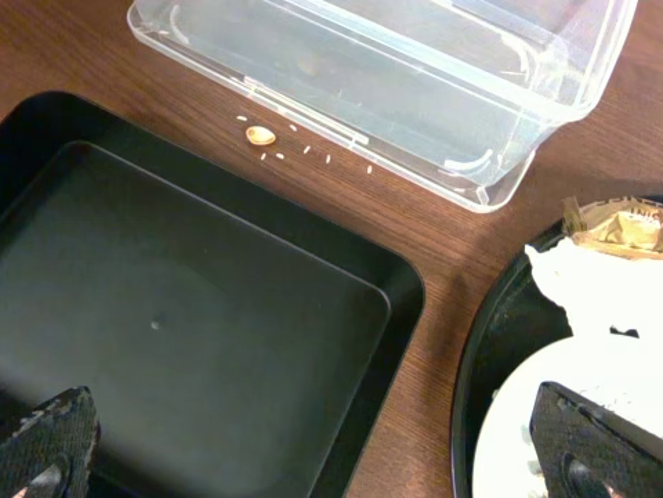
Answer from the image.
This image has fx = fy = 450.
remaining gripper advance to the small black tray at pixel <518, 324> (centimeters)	17
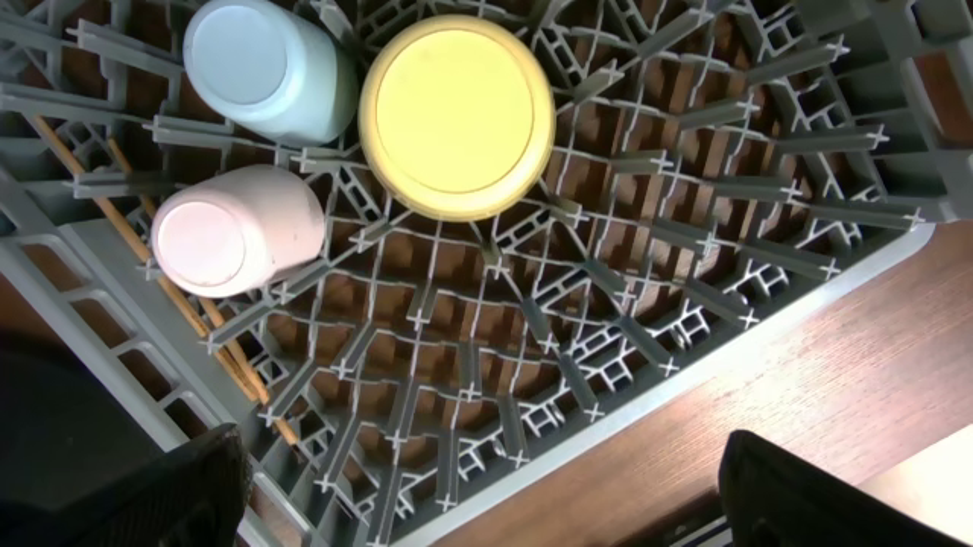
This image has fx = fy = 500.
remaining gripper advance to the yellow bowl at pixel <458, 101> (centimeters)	19
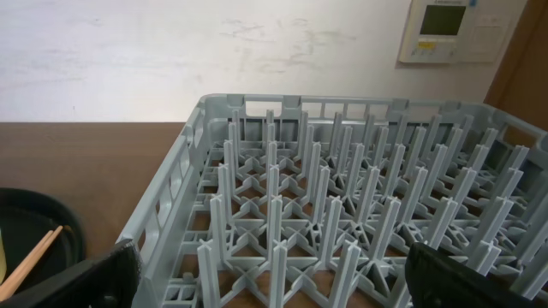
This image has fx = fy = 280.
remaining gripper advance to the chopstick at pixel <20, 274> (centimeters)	12
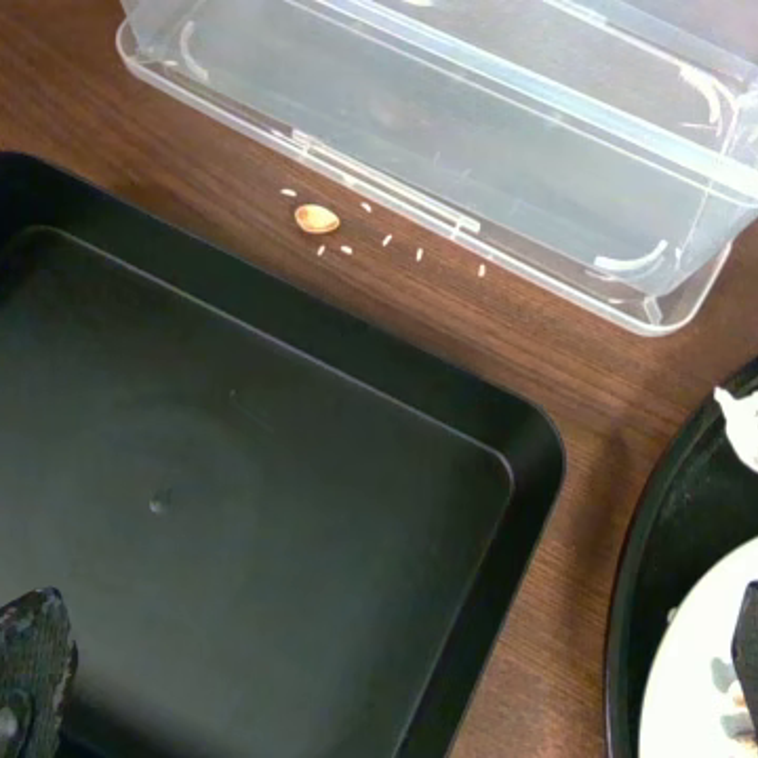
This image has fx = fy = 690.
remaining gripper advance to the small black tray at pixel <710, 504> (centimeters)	17
